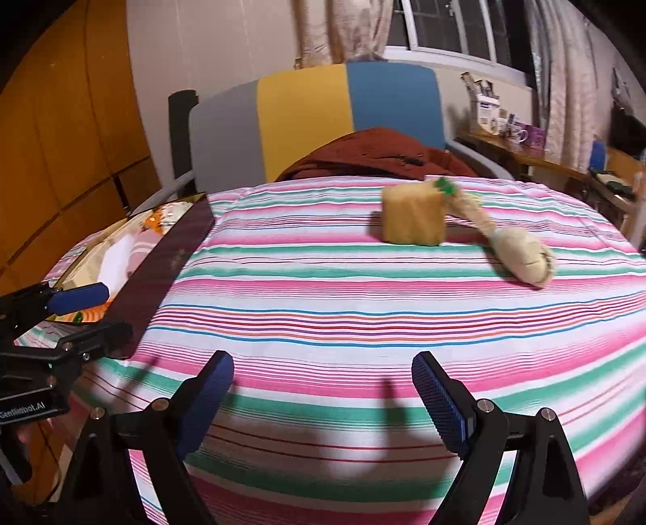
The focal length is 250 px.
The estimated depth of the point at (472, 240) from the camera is 252 millimeters.
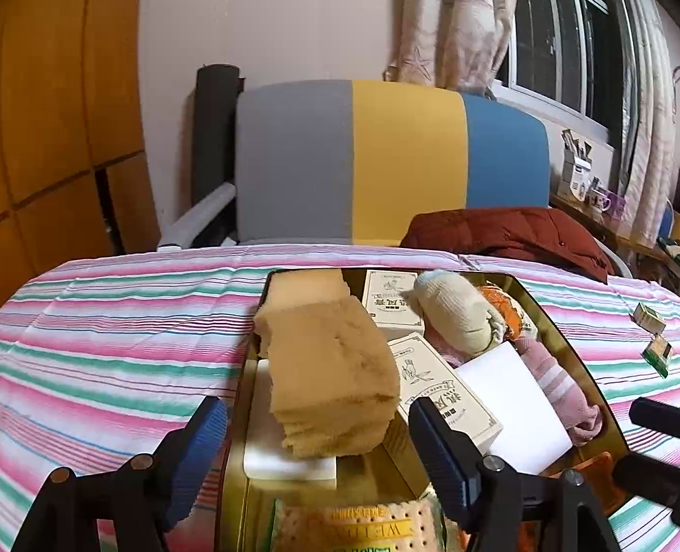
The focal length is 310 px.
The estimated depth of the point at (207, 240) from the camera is 1028 millimeters.
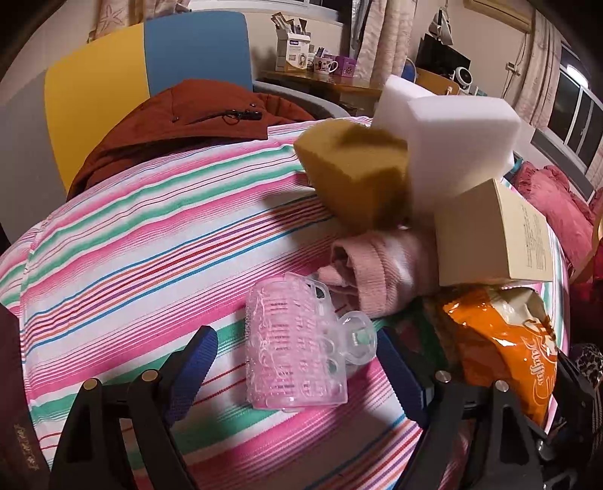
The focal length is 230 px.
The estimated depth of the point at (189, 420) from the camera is 89 millimeters.
